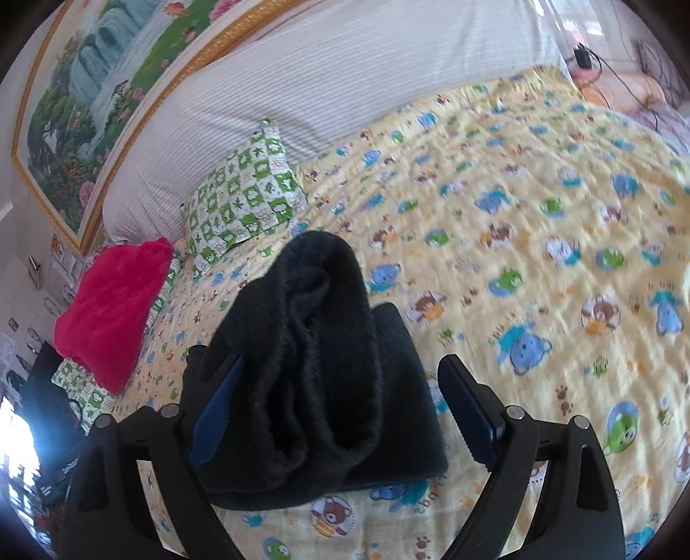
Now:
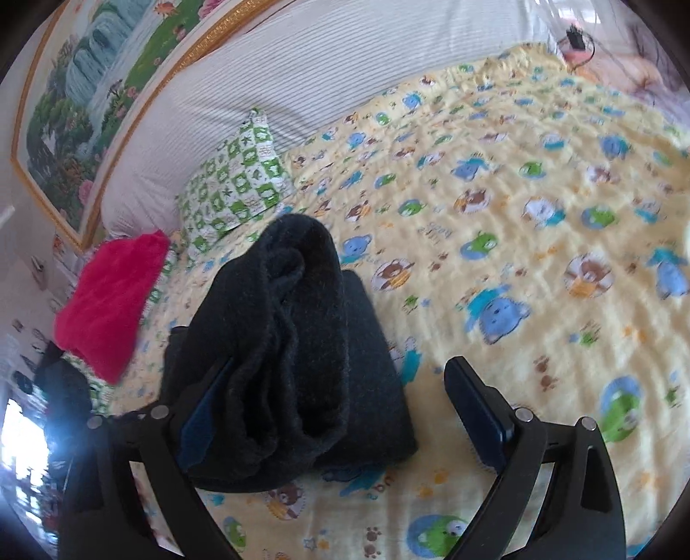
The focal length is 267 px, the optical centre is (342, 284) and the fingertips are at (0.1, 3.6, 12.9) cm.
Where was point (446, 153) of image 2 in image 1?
[469, 183]
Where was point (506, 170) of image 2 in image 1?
[527, 206]
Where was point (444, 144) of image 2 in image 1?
[465, 172]
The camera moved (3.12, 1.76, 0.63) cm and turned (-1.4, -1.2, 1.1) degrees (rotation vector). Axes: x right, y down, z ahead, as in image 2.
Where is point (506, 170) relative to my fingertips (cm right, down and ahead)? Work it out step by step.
Match in image 1: (527, 206)
Lens distortion: too large to triangulate
Depth ≈ 17.8 cm
Right of the camera ≈ 13.8 cm
Down from the camera ≈ -9.5 cm
From the fingertips = (right, down, depth) - fingertips = (13.8, -9.5, 17.8) - (0.1, 3.6, 12.9) = (13.7, -13.1, 4.9) cm
Would closing now pinch that exact spot? no
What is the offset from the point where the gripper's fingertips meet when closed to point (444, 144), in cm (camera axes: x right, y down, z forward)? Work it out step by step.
Match in image 1: (465, 172)
Lens distortion: too large to triangulate
Depth ≈ 25.3 cm
Right of the camera ≈ 11.4 cm
Down from the camera ≈ -15.7 cm
From the fingertips = (right, down, depth) - fingertips = (11.4, -15.7, 25.3) - (0.1, 3.6, 12.9) = (11.3, -19.3, 12.4) cm
Would closing now pinch that exact spot? no
